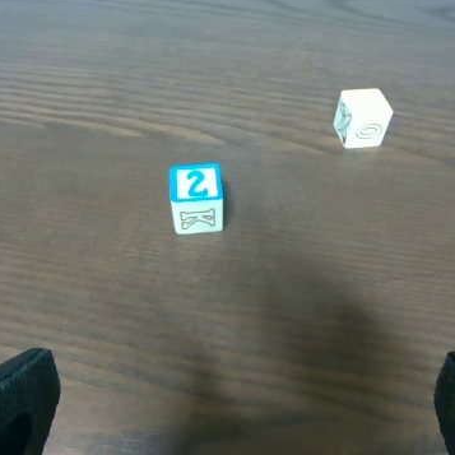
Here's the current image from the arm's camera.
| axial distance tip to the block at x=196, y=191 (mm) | 149 |
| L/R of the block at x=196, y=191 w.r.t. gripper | left |
